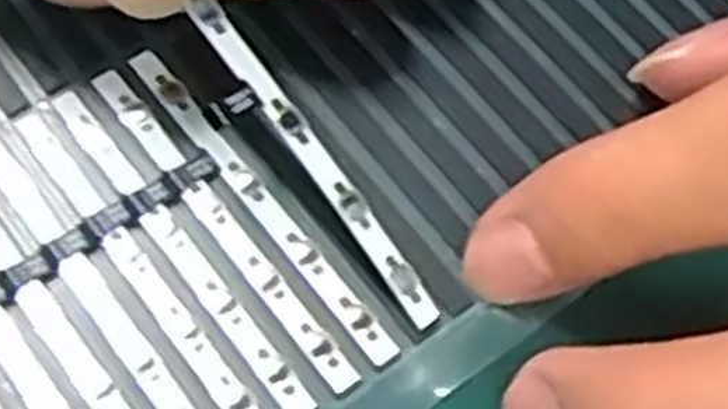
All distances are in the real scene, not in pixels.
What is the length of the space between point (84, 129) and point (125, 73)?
0.011 meters

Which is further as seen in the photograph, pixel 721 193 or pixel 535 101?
pixel 535 101

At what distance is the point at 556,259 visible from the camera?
14.5cm

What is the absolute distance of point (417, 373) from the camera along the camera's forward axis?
0.150 meters

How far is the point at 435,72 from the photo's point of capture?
0.568 ft

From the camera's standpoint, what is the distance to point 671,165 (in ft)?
0.436

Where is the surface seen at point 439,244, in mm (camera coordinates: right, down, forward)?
(11, 6, 159)

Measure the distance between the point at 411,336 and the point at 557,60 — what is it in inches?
2.05

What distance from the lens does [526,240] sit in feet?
0.480

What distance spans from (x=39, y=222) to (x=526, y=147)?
0.071 meters

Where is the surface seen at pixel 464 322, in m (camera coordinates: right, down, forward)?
(0.014, 0.016, 0.153)

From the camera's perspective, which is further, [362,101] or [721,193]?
[362,101]

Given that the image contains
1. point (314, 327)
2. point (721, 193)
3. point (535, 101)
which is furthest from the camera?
point (535, 101)

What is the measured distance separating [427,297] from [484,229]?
12mm

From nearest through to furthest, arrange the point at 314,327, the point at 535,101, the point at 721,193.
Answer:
the point at 721,193, the point at 314,327, the point at 535,101

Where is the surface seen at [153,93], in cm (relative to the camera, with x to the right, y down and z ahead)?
(-3.1, -1.7, 16.7)

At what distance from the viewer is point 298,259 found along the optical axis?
15.6 centimetres

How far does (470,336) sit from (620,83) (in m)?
0.049

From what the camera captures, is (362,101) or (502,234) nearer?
(502,234)

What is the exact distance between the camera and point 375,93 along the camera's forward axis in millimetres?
171

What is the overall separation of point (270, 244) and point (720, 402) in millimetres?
66

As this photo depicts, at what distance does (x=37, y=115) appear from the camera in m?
0.165

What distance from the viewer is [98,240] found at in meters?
0.156
